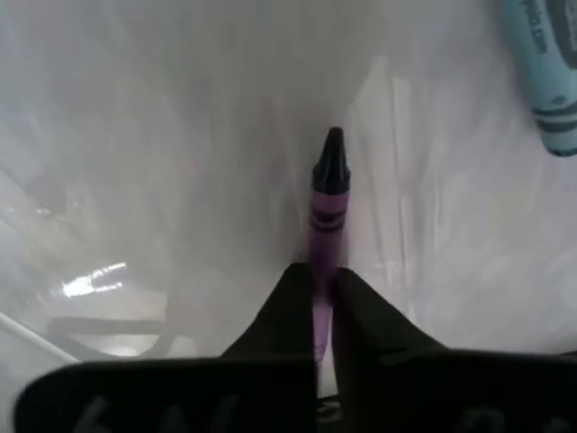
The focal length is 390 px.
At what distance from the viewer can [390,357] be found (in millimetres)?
58

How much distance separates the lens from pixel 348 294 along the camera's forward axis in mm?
84

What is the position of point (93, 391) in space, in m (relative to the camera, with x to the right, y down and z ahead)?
(-0.018, 0.016, 0.035)

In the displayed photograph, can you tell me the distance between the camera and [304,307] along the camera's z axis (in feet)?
0.254

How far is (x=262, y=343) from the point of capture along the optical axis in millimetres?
63

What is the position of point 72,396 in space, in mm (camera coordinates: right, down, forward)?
(-20, 17, 35)

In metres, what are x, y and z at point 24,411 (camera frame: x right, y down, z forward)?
(-0.025, 0.018, 0.035)

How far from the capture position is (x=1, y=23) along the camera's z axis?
64mm

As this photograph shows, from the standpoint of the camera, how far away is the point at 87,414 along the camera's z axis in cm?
3.6

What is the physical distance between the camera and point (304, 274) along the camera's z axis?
0.309ft

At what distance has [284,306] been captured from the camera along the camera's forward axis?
7.7 centimetres

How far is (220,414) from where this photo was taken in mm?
36
